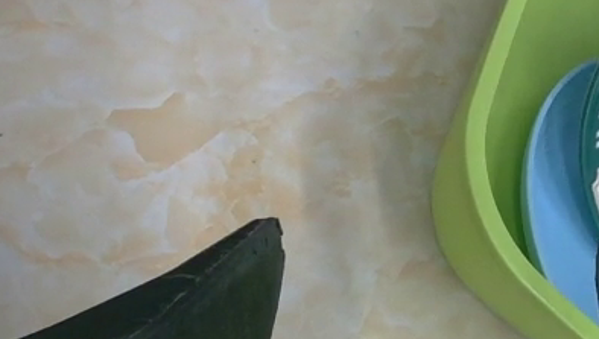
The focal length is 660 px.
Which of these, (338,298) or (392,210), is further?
(392,210)

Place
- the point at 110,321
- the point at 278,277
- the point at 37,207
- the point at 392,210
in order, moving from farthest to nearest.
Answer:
1. the point at 392,210
2. the point at 37,207
3. the point at 278,277
4. the point at 110,321

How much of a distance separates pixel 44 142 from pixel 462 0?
0.730 feet

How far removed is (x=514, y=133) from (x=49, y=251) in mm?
223

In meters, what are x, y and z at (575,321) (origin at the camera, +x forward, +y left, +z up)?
(0.221, -0.098, -0.055)

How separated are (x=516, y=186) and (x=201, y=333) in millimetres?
255

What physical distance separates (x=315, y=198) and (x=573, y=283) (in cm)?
13.7

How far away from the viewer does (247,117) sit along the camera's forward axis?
0.297 m

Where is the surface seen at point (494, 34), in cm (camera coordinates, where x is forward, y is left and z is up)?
(25.3, -7.8, 5.4)

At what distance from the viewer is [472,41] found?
0.351 metres

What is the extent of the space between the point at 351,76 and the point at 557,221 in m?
0.126

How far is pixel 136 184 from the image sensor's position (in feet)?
0.900

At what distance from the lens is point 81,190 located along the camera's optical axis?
26.8 cm

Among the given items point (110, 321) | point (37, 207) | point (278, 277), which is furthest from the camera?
point (37, 207)

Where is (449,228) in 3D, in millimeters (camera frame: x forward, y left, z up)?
(262, -61, -24)

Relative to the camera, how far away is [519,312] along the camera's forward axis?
0.821ft

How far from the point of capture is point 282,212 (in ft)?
0.947

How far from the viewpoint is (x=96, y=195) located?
0.269 meters

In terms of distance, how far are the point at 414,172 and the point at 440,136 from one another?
0.026m

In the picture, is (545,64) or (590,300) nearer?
(590,300)

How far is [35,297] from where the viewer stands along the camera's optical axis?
0.827 ft

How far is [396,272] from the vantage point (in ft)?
0.966

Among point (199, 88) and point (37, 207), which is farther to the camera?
point (199, 88)
